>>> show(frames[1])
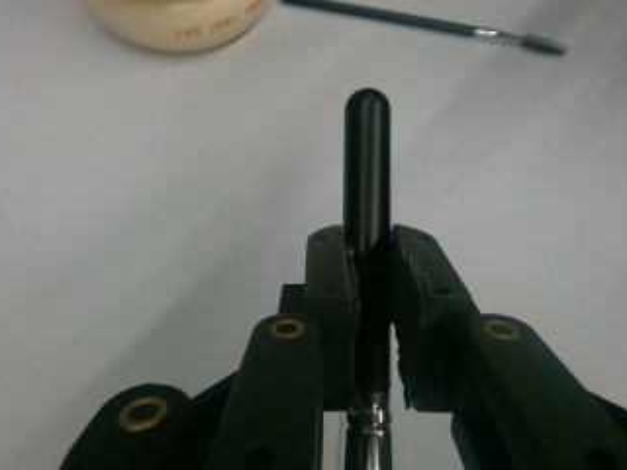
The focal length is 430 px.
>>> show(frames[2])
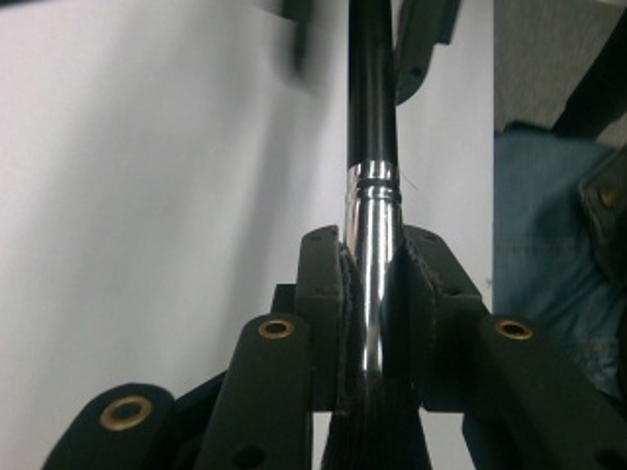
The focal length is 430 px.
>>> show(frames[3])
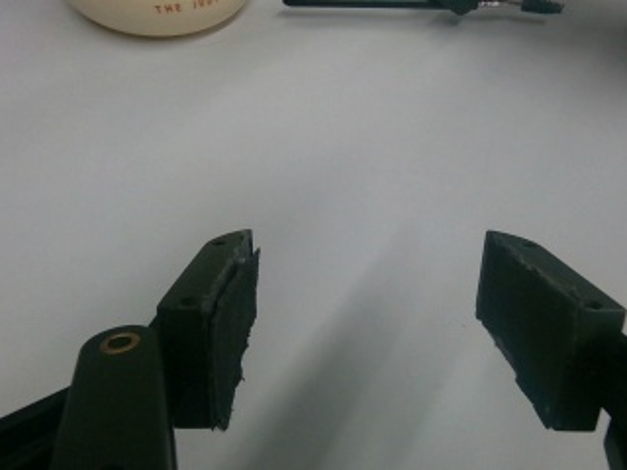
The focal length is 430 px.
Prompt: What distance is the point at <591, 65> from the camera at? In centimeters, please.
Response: 24.1

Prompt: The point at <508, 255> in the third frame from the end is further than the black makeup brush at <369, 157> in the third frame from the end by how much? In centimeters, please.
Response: 11.2

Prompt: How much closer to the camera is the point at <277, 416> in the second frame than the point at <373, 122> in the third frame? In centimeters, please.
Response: 14.8

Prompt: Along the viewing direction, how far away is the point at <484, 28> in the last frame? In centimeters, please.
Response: 25.0

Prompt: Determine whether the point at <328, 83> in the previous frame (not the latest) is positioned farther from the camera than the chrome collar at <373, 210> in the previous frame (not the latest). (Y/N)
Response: Y

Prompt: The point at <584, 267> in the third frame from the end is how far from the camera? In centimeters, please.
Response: 20.0

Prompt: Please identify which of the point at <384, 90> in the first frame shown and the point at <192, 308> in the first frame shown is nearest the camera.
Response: point at <192, 308> in the first frame shown

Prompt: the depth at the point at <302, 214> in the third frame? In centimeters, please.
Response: 17.1

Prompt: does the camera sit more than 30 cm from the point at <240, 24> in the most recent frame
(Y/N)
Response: N

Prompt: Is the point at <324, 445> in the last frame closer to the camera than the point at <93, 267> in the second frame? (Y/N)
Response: Y

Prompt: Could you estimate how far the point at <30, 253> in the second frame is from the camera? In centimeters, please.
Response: 15.7

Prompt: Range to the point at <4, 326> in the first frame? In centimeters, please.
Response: 17.6

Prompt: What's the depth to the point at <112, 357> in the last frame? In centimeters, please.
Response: 6.4

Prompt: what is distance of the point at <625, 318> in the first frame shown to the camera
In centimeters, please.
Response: 19.3

